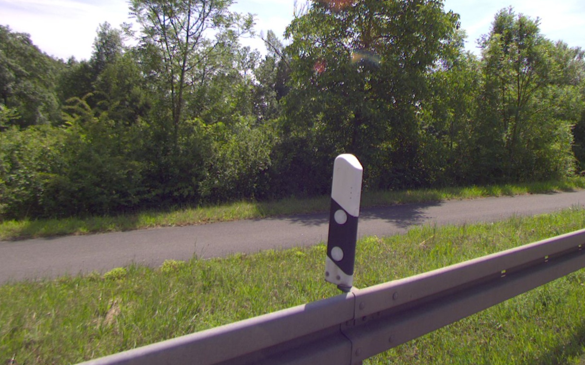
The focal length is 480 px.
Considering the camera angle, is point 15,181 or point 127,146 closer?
point 15,181

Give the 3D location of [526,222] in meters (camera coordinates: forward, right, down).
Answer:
(8.17, 4.01, 0.65)

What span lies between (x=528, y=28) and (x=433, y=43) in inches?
240

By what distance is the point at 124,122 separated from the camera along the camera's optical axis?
11.2 meters

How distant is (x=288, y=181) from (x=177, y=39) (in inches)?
163

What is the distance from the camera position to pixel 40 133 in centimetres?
1069

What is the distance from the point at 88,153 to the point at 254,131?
4121 millimetres

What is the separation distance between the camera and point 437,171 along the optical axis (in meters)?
13.9

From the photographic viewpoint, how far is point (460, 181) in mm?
14415

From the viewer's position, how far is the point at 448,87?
1174 cm

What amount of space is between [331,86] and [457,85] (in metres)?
4.17

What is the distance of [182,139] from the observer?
10394 millimetres

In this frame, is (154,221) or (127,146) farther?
(127,146)

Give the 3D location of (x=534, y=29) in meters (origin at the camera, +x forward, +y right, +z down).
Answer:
(15.67, 8.20, -4.98)

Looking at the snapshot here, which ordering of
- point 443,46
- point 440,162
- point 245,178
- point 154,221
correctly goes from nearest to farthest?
1. point 154,221
2. point 245,178
3. point 443,46
4. point 440,162

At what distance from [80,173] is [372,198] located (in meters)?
6.08

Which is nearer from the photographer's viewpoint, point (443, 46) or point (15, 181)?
point (15, 181)

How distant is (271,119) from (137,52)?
10.9 ft

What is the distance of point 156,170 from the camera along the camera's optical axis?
32.8 feet

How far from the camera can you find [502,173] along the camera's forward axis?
16.0m

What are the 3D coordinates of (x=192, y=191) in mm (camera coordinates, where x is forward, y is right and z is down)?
(11088, -2317, 196)

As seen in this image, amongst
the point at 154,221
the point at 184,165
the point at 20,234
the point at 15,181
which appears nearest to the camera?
the point at 20,234

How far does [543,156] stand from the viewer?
1754 centimetres
